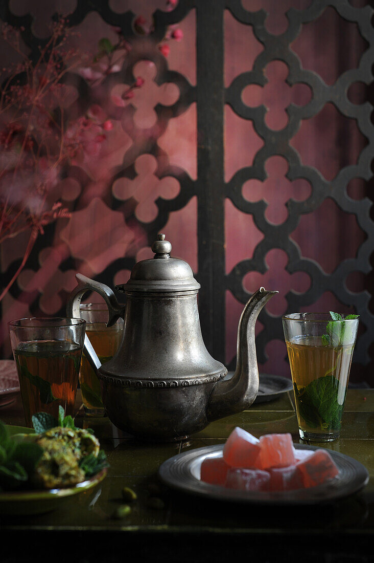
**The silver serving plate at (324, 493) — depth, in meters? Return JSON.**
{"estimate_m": 0.659}

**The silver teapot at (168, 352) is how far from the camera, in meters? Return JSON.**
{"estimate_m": 0.802}

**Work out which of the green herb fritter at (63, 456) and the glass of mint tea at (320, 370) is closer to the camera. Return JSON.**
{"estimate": "green herb fritter"}

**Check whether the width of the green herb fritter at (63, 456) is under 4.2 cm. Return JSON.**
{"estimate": false}

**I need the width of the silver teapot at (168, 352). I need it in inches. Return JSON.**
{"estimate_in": 7.0}

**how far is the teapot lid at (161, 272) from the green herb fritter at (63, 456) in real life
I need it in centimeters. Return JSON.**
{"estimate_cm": 21.1}

